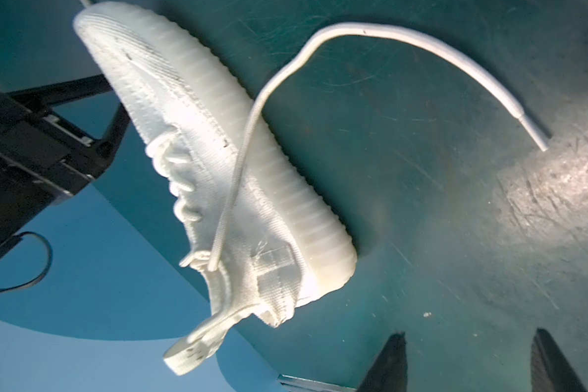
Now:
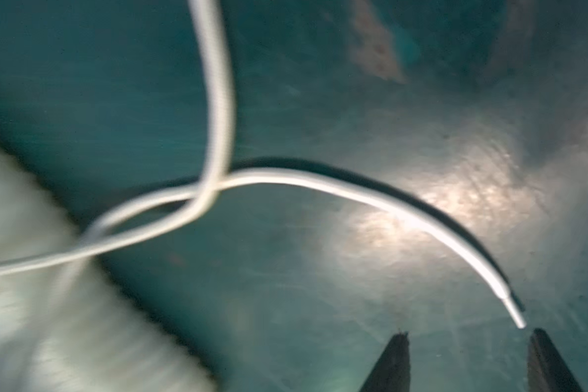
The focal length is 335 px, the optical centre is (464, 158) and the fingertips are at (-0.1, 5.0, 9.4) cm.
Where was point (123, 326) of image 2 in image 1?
[291, 180]
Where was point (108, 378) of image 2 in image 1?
[283, 208]
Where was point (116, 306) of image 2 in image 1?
[286, 166]
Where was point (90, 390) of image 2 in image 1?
[275, 213]
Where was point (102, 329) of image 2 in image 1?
[279, 178]
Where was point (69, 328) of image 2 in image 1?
[260, 171]
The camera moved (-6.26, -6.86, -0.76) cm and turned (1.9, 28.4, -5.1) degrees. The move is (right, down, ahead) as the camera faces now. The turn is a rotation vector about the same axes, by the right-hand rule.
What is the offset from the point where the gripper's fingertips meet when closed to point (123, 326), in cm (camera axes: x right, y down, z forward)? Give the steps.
Match in image 1: (291, 180)
Lens distortion: small
Corrected for the turn = (291, 180) rotated by (-1.9, -28.4, 5.1) degrees = (-32, 173)
Disparity in x = -32 − 123 = -155 px
Pixels from centre = -32 − 464 = -496 px
Depth = (focal length × move right − pixels from centre × move ahead) ÷ disparity = (335 × (-6.26) − (-496) × (-0.76)) ÷ (-155) = (-2097.1 − 376.96) ÷ (-155) = -2474.06 ÷ (-155) = 16.0 cm
Right of the camera ≈ -16.4 cm
Down from the camera ≈ 7.6 cm
Offset = (right, down, depth) − fingertips = (-16.4, 7.6, 16.0) − (-0.1, 5.0, 9.4) = (-16.3, 2.6, 6.6) cm
Is that point where the fingertips would close? no
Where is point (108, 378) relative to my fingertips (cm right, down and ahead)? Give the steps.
Match in image 1: (283, 208)
Lens distortion: small
Corrected for the turn = (283, 208) rotated by (-1.9, -28.4, 5.1) degrees = (-59, 217)
Disparity in x = -59 − 108 = -167 px
Pixels from centre = -59 − 464 = -523 px
Depth = (focal length × move right − pixels from centre × move ahead) ÷ disparity = (335 × (-6.26) − (-523) × (-0.76)) ÷ (-167) = (-2097.1 − 397.48) ÷ (-167) = -2494.58 ÷ (-167) = 14.9 cm
Right of the camera ≈ -15.9 cm
Down from the camera ≈ 9.2 cm
Offset = (right, down, depth) − fingertips = (-15.9, 9.2, 14.9) − (-0.1, 5.0, 9.4) = (-15.8, 4.2, 5.5) cm
Is that point where the fingertips would close? no
